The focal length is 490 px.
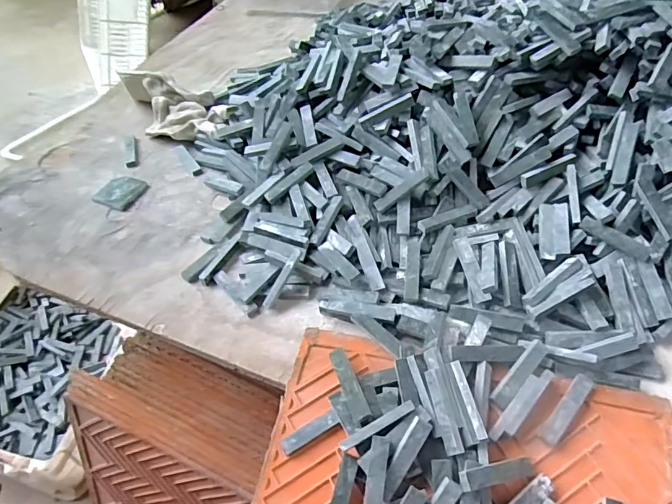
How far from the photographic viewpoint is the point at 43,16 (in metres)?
1.573

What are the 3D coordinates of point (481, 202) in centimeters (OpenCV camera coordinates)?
(14.6, -4.9, 49.1)

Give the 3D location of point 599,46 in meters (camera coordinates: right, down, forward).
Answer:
(0.261, -0.205, 0.485)

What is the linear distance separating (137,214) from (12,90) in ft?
3.810

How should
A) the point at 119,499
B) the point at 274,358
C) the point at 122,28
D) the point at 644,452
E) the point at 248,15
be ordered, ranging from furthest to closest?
the point at 122,28 → the point at 248,15 → the point at 119,499 → the point at 274,358 → the point at 644,452

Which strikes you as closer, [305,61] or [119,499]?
[305,61]

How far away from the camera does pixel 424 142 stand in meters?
0.501

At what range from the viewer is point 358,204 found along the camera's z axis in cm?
50.7

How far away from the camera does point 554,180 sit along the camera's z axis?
487mm

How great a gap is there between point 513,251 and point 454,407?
0.519 ft

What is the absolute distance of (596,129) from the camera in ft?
1.646

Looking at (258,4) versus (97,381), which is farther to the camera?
(258,4)

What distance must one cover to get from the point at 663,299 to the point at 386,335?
0.236 meters

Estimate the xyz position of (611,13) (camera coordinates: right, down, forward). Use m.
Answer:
(0.272, -0.235, 0.482)

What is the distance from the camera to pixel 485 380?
1.279ft

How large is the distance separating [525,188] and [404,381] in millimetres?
234

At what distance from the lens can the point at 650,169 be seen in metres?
0.450

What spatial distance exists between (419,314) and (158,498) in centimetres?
45.5

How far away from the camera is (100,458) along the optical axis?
64.1 cm

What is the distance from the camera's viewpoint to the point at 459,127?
49.3 cm

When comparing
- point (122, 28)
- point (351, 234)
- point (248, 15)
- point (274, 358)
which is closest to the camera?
point (274, 358)

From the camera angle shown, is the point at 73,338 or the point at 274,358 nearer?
the point at 274,358

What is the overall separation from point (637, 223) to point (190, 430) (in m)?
0.525
